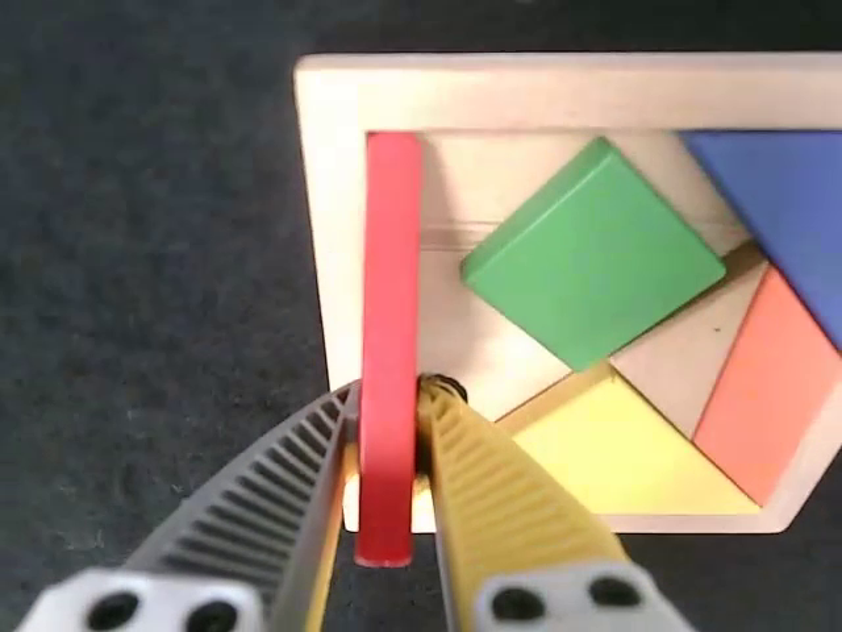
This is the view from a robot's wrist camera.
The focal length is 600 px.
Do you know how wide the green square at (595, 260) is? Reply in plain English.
Side to side, the width of the green square at (595, 260) is about 3.4 cm.
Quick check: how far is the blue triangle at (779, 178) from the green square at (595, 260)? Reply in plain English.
Between the blue triangle at (779, 178) and the green square at (595, 260), the distance is 3.1 cm.
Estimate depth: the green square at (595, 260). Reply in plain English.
The green square at (595, 260) lies at roughly 10.7 cm from the camera.
